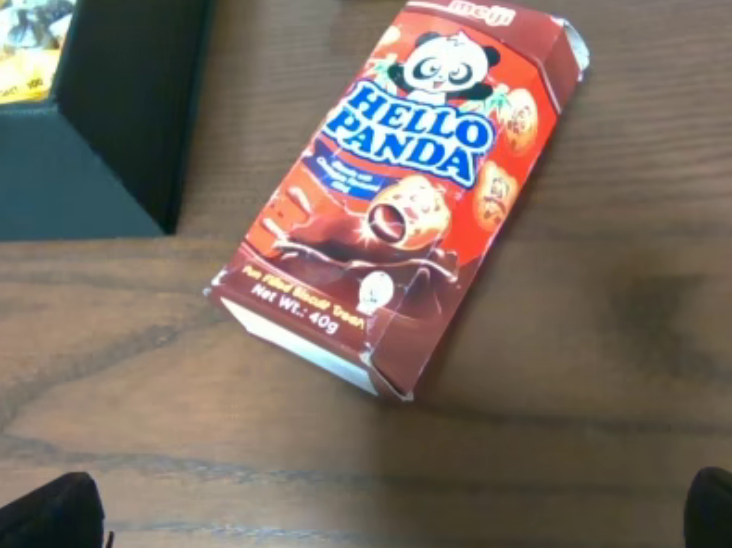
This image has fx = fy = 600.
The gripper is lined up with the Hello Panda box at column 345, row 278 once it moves 1.2 centimetres left and 0.2 centimetres up.
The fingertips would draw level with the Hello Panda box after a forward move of 9.2 centimetres.
